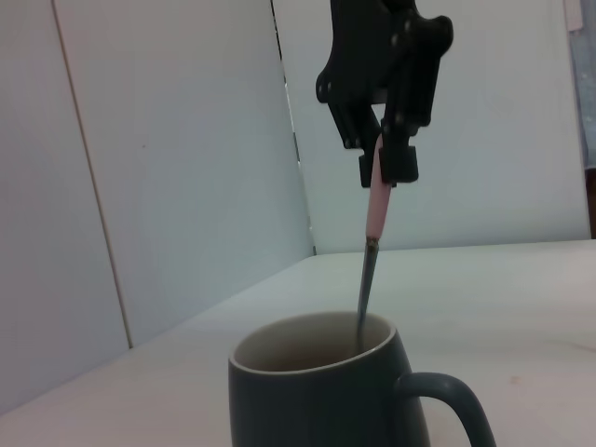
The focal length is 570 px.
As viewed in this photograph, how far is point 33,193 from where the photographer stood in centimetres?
55.9

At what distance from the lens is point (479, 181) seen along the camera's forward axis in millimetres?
803

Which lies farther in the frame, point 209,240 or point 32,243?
point 209,240

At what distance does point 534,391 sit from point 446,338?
12.2 centimetres

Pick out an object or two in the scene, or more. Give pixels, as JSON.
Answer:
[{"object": "pink spoon", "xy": [374, 244]}]

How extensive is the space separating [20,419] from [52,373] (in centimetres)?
6.9

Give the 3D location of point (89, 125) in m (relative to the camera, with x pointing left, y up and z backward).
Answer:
(0.218, 0.109, -0.618)

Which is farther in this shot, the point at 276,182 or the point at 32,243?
the point at 276,182

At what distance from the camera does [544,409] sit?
347 mm

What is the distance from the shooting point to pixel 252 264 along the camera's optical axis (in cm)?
83.4

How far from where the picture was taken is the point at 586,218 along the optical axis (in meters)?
0.741

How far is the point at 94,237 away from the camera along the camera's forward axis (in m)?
0.613

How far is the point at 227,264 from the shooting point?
2.588ft

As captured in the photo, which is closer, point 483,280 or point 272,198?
point 483,280

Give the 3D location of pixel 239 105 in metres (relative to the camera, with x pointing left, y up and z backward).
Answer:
(0.076, 0.177, -0.834)

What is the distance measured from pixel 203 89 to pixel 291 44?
0.213m

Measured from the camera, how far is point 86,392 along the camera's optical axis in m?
0.532

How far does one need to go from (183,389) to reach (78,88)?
13.34 inches
